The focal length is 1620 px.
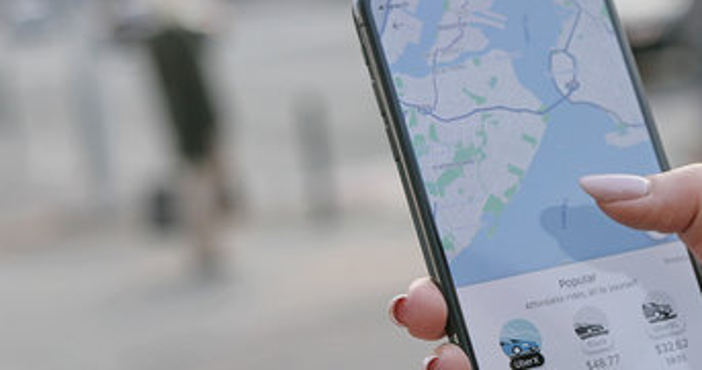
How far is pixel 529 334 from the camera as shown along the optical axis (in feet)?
6.35

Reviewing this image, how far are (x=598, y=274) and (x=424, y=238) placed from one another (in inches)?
8.5

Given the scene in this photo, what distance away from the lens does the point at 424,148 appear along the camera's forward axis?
6.55 feet

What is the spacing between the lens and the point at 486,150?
2.00 meters

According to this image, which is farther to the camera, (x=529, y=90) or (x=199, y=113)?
(x=199, y=113)

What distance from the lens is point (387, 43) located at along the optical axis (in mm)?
2046

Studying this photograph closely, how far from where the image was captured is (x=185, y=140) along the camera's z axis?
32.4 feet

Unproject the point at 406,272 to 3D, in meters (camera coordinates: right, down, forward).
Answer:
(0.32, 0.50, 9.29)

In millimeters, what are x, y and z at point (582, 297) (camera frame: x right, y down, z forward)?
(280, 136, 1951)

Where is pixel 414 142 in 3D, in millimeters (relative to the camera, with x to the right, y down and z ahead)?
(78, -53, 1994)

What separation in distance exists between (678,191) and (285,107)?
779 inches

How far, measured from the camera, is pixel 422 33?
2056 millimetres

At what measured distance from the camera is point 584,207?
2.00m

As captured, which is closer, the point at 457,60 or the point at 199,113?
the point at 457,60

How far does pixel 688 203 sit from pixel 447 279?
1.19 feet

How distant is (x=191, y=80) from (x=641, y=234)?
7.81 m

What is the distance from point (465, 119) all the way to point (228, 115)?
18.5 metres

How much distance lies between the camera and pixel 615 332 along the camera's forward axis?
193 cm

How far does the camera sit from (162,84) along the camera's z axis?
9.84 meters

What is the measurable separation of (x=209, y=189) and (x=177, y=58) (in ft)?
2.65
